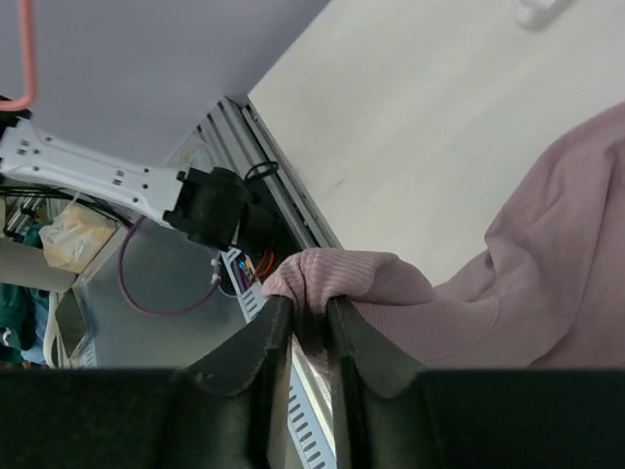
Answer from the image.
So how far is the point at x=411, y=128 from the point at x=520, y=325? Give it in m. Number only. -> 0.271
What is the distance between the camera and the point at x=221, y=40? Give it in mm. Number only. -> 685
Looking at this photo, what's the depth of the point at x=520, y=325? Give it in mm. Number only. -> 310
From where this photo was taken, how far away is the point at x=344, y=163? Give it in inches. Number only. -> 21.5
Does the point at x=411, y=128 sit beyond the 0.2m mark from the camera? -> Yep.
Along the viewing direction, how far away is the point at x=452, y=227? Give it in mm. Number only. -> 432
